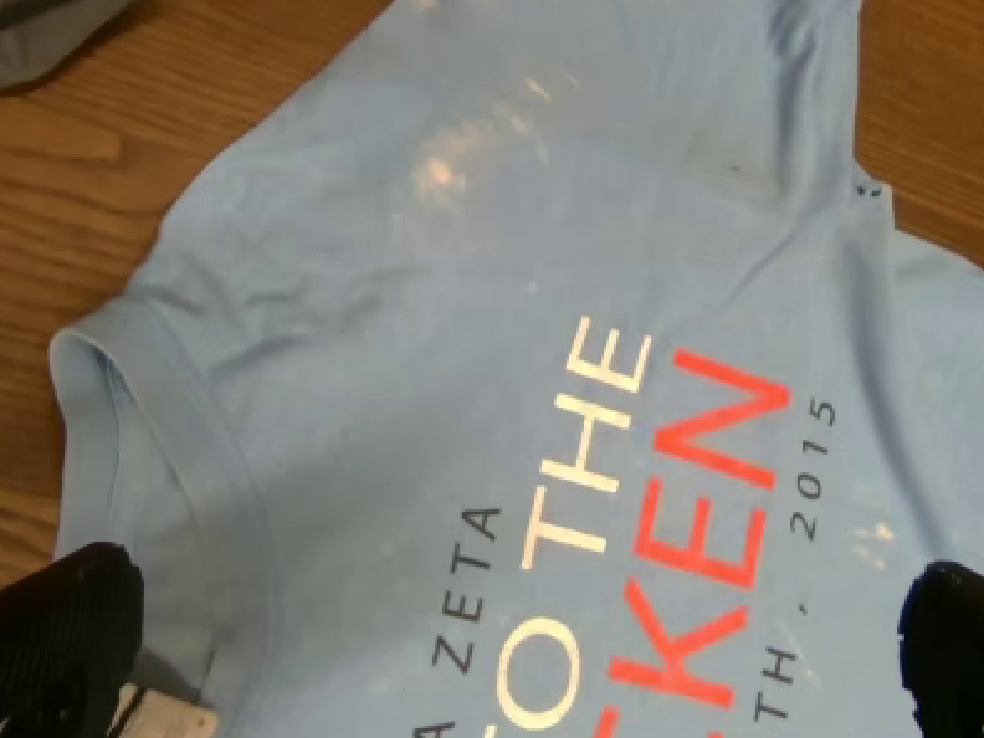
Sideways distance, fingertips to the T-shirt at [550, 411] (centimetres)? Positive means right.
0.9
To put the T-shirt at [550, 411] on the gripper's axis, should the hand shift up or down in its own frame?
down
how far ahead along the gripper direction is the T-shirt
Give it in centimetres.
19.3
